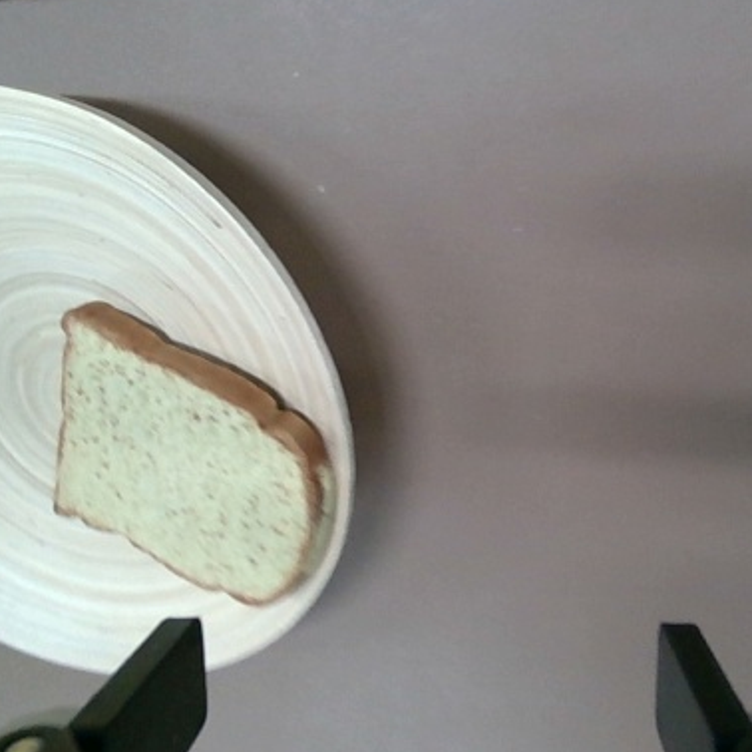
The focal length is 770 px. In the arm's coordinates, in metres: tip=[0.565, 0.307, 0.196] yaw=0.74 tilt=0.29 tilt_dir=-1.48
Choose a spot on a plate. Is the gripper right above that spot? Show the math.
Plate: pixel (2, 205)
Where the gripper would land: (536, 351)
Error right in the image ≈ -0.237 m
Error up in the image ≈ 0.062 m
Image right, in the arm's axes = (cos(yaw), sin(yaw)) = (cos(0.74), sin(0.74)) = (0.738, 0.674)
Image up, in the arm's axes = (-sin(yaw), cos(yaw)) = (-0.674, 0.738)
Move = error right · image right + error up · image up = -0.237 · (0.738, 0.674) + 0.062 · (-0.674, 0.738) = (-0.217, -0.114) m
Goal = tip + move = (0.565, 0.307) + (-0.217, -0.114) = (0.348, 0.193) m
Distance to move = √((-0.217)² + (-0.114)²) = 0.245 m
Lined up (within 0.02 m)? 0.245 ≥ 0.02, so no
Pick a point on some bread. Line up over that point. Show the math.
Bread: pixel (186, 460)
Where the gripper would land: (536, 351)
Error right in the image ≈ -0.158 m
Error up in the image ≈ -0.052 m
Image right, in the arm's axes = (cos(yaw), sin(yaw)) = (cos(0.74), sin(0.74)) = (0.738, 0.674)
Image up, in the arm's axes = (-sin(yaw), cos(yaw)) = (-0.674, 0.738)
Move = error right · image right + error up · image up = -0.158 · (0.738, 0.674) + (-0.052) · (-0.674, 0.738) = (-0.082, -0.145) m
Goal = tip + move = (0.565, 0.307) + (-0.082, -0.145) = (0.483, 0.162) m
Distance to move = √((-0.082)² + (-0.145)²) = 0.167 m
Lined up already (within 0.02 m)? 0.167 ≥ 0.02, so no
